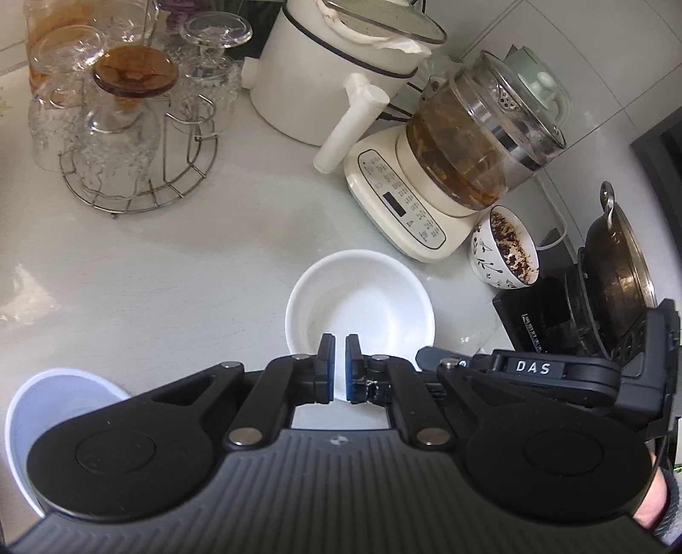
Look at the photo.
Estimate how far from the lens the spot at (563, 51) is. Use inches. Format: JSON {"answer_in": 21.2}
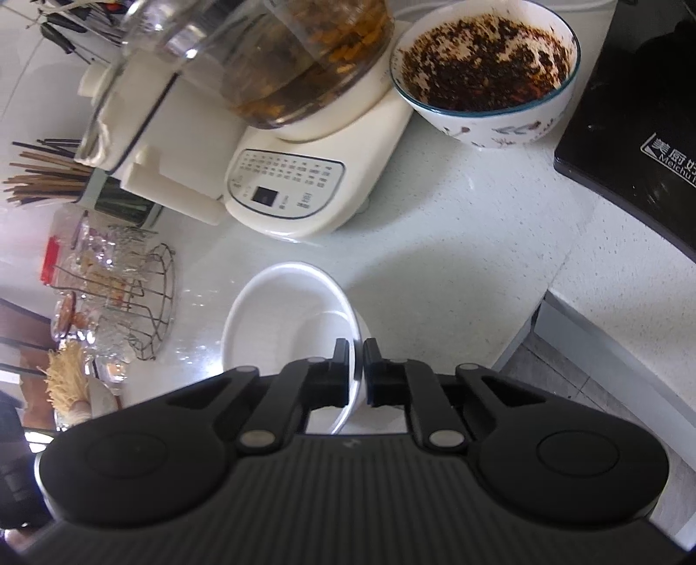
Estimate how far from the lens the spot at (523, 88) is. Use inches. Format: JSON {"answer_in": 6.9}
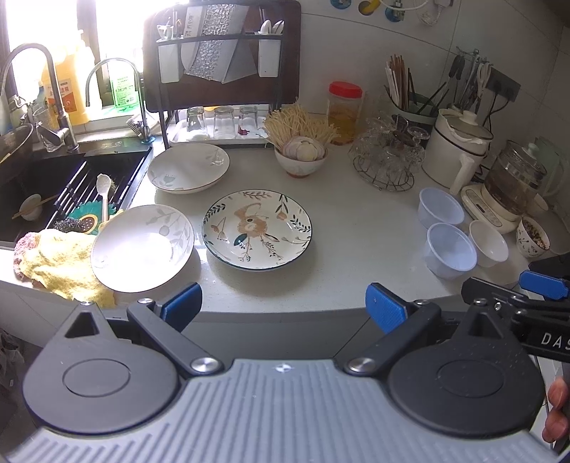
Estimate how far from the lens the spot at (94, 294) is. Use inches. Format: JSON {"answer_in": 13.3}
